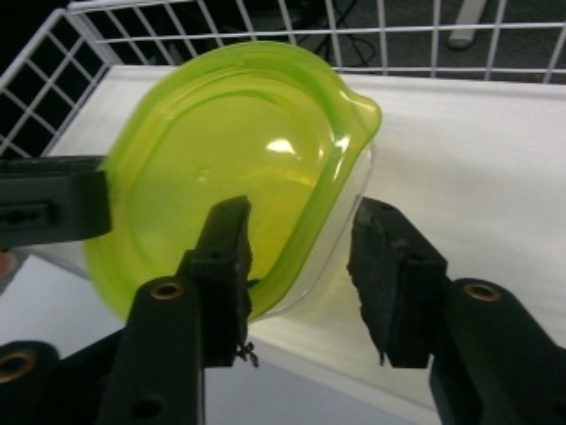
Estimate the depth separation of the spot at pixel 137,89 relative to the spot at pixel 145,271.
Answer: 5.0 inches
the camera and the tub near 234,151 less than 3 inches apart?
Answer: no
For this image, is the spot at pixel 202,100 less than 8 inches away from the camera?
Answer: yes
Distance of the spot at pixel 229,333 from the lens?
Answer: 3.0 inches
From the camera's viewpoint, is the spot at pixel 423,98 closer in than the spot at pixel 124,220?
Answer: no
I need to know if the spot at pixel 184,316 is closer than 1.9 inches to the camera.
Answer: no
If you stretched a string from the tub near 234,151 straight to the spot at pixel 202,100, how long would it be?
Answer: 0.9 inches
